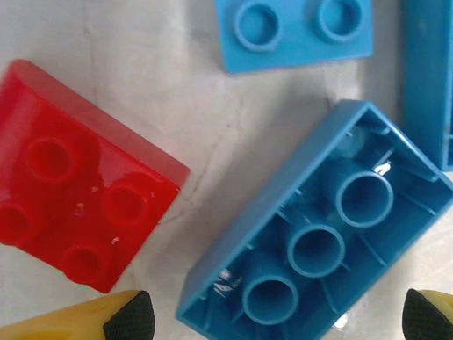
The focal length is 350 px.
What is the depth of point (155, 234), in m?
0.10
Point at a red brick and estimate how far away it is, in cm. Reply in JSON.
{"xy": [79, 213], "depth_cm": 7.5}
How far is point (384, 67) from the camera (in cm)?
9.1
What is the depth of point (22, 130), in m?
0.07
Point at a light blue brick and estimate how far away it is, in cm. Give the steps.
Location: (290, 10)
Opposite edges: (217, 20), (371, 14)
Apparent size = sqrt((371 - 217)^2 + (20 - 14)^2) = 154 px
Actual size ≈ 3.1 cm
Distance from the camera = focal length * actual size / apparent size = 350 * 3.1 / 154 = 7.0 cm
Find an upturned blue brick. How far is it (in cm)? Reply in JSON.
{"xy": [320, 244], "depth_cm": 8.6}
